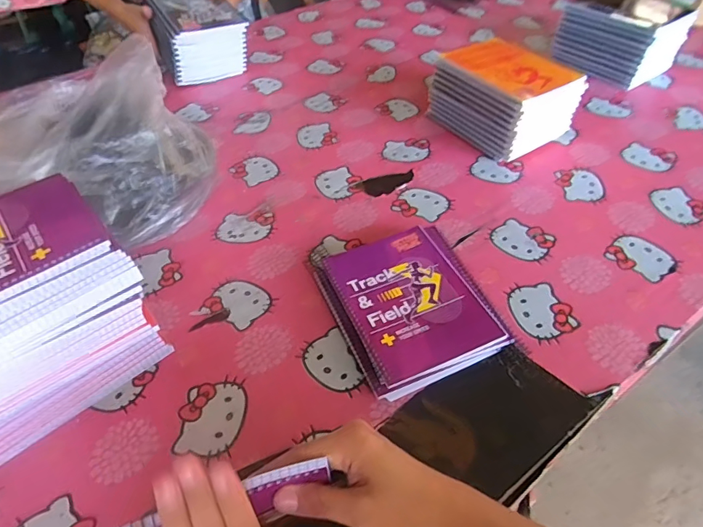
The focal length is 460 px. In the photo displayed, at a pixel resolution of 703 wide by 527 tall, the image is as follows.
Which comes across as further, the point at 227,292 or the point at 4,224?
the point at 227,292

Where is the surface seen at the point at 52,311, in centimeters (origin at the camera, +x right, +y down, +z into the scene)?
(-27.6, 4.4, 42.7)

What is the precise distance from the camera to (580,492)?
1.25m

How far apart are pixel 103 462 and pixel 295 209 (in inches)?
16.33

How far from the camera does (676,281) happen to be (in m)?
0.62

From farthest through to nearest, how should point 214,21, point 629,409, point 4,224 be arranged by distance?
point 629,409 → point 214,21 → point 4,224

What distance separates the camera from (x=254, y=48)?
116.4cm

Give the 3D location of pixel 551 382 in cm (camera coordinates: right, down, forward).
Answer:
(22.2, 13.2, 51.3)

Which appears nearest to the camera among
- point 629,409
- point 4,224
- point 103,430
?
point 4,224

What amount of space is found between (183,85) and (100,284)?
0.73m

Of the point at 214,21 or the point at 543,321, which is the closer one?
the point at 543,321

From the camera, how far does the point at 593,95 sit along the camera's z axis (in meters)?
0.92

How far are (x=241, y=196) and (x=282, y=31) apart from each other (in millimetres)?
706

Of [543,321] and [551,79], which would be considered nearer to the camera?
[543,321]

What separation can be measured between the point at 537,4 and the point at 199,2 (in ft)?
3.31

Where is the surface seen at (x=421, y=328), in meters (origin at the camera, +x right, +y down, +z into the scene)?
(0.079, 0.073, 0.522)

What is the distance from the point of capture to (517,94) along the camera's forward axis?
0.73 meters

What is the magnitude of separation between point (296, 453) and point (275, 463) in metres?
0.01

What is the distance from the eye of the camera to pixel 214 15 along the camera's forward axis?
1018mm

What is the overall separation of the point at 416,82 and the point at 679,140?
1.672 feet

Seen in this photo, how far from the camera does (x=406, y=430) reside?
48.2 centimetres

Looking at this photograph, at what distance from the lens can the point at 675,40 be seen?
926mm

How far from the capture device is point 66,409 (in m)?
0.49
